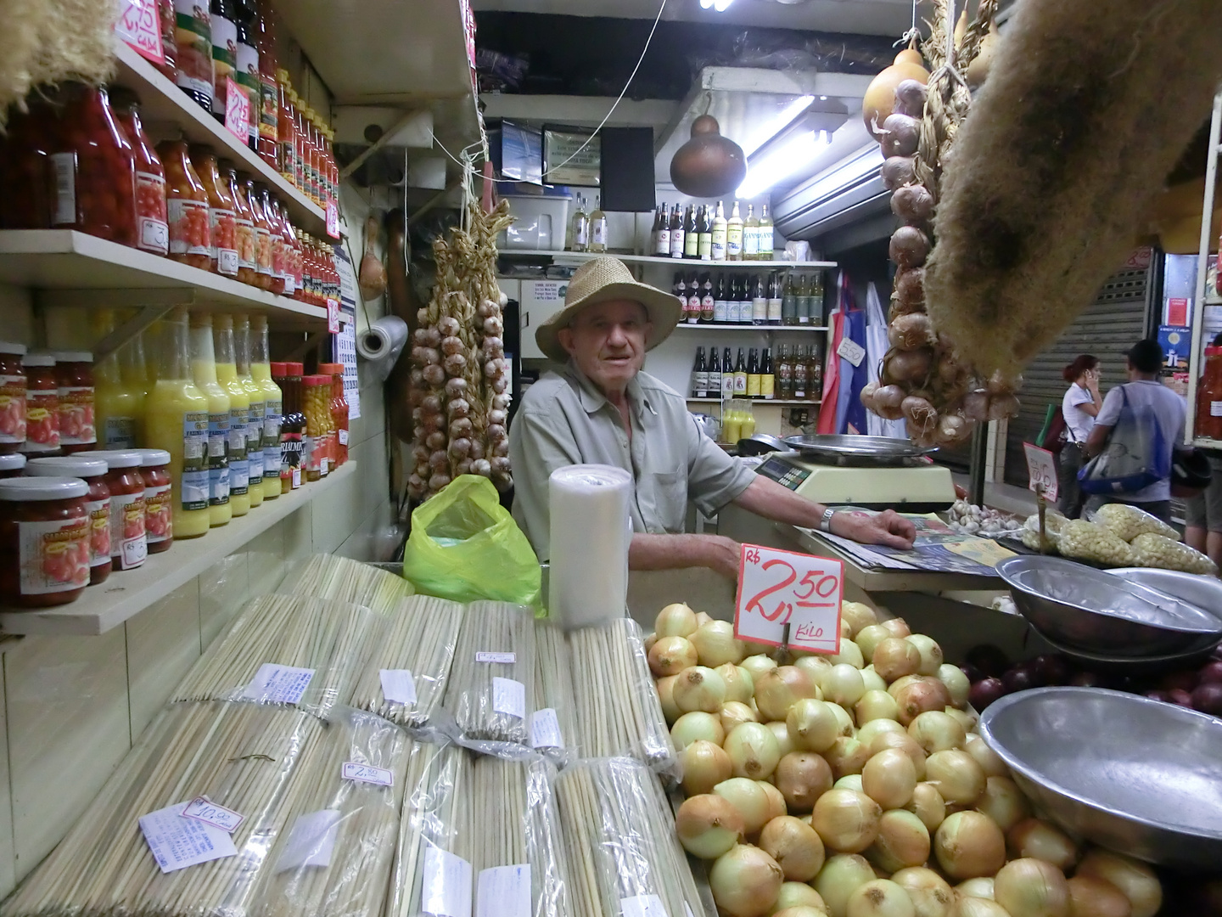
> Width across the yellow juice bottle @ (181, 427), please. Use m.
about 0.074 metres
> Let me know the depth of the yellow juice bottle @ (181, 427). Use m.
about 1.094 metres
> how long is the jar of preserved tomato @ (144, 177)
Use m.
about 0.182 metres
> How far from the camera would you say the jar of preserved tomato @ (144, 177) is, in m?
about 0.941 metres
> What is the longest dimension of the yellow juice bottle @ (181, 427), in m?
about 0.279 metres
